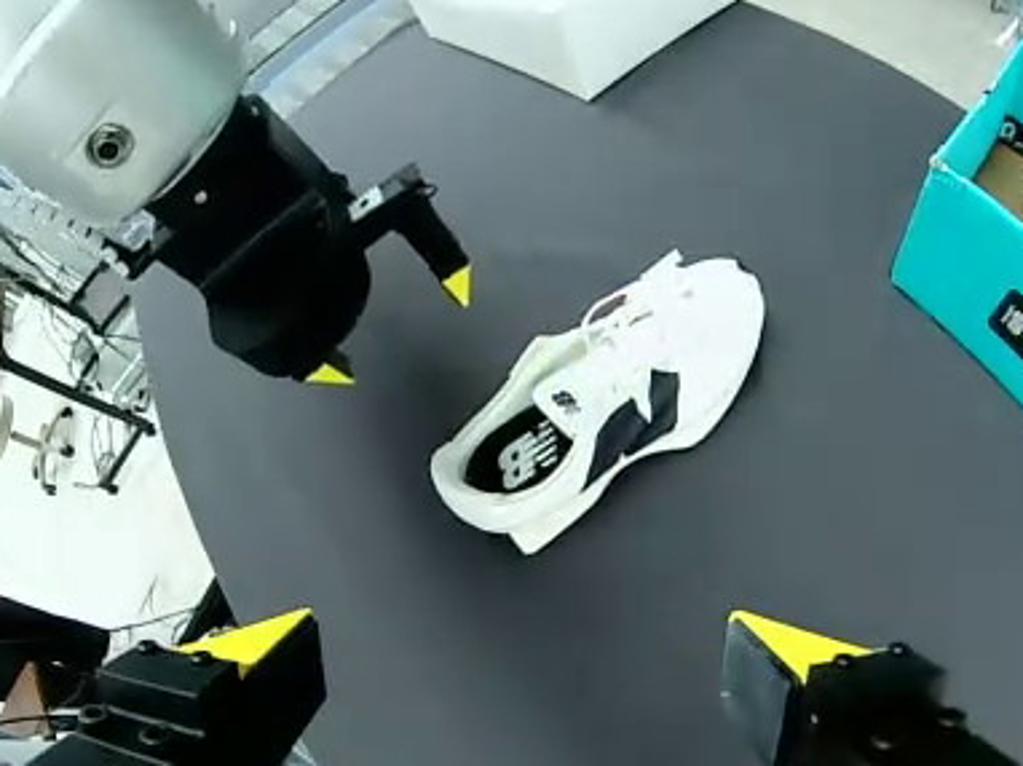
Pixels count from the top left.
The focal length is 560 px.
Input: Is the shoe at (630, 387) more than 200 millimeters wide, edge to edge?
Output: Nope
